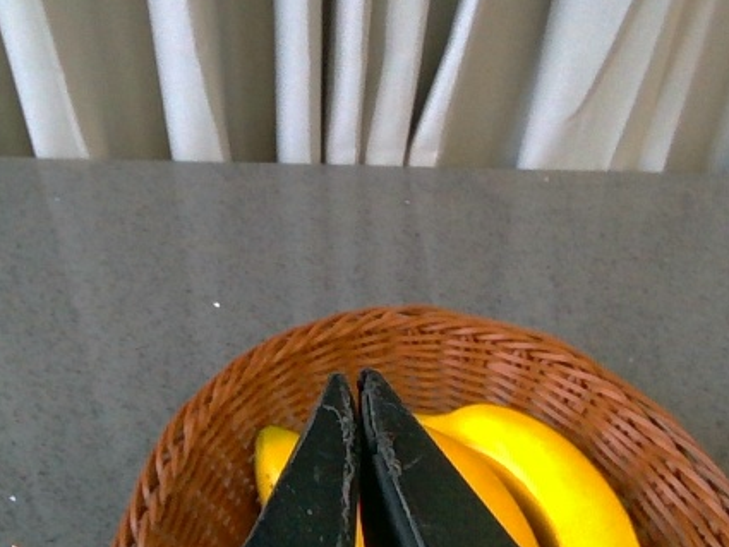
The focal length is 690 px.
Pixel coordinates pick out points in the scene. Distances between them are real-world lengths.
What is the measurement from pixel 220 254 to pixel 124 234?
0.085m

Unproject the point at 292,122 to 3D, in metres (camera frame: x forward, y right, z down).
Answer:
(0.605, -0.065, -0.136)

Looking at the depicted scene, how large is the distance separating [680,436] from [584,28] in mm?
337

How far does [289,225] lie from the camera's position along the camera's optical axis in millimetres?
552

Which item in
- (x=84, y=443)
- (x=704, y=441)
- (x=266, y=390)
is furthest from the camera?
(x=704, y=441)

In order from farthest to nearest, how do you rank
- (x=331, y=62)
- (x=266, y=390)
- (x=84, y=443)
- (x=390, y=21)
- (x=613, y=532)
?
(x=331, y=62), (x=390, y=21), (x=84, y=443), (x=266, y=390), (x=613, y=532)

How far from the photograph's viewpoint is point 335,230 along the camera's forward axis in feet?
1.798

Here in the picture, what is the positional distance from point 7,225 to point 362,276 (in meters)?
0.296

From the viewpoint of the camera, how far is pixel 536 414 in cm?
35.0

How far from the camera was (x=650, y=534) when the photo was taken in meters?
0.302

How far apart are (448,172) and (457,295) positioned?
0.183m

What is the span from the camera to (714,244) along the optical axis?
55.4 centimetres

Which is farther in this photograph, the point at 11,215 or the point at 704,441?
the point at 11,215

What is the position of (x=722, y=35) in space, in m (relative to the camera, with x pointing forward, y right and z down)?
(0.563, 0.286, -0.192)

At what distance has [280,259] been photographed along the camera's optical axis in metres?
0.512

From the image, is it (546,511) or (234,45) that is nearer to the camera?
(546,511)

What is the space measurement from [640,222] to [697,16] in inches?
6.43

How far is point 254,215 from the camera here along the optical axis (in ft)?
1.844

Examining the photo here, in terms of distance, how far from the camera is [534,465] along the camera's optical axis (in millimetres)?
307

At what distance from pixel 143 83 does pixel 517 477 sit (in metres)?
0.499

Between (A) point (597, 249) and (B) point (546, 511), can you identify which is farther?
(A) point (597, 249)

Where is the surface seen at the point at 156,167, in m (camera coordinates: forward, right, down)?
(0.620, -0.194, -0.100)

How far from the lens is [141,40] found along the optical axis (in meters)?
0.595
